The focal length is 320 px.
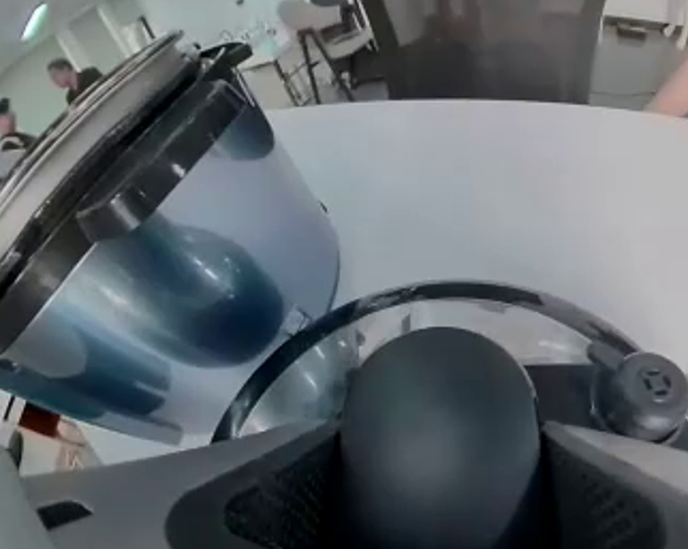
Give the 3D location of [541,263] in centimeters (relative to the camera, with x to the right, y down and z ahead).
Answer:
(15.9, -0.8, 23.0)

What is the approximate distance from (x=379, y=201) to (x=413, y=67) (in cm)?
47.4

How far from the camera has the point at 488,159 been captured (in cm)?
31.6

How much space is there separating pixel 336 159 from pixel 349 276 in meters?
0.196

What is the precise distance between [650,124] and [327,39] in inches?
89.38

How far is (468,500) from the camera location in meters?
0.066

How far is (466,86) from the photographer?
1.956 feet

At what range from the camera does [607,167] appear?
245 millimetres

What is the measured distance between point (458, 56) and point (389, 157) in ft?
1.297

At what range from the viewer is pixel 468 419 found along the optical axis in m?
0.071

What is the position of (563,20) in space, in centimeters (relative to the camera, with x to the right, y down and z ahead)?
(37.3, -49.0, 41.2)

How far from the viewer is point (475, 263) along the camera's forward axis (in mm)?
257

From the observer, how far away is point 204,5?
5.994 meters

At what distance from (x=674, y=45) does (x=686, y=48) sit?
0.396ft

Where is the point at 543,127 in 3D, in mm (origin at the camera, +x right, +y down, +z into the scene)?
(226, -179, 310)

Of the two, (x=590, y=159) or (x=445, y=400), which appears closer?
(x=445, y=400)

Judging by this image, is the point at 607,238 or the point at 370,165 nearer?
the point at 607,238

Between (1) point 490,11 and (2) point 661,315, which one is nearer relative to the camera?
(2) point 661,315

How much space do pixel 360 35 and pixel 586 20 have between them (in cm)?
179.3

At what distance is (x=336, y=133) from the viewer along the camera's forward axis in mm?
466

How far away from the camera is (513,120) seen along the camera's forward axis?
1.100 feet

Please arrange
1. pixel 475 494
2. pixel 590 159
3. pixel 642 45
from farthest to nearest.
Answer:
pixel 642 45 > pixel 590 159 > pixel 475 494

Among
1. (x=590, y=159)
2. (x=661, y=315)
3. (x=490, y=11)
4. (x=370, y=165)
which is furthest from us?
(x=490, y=11)
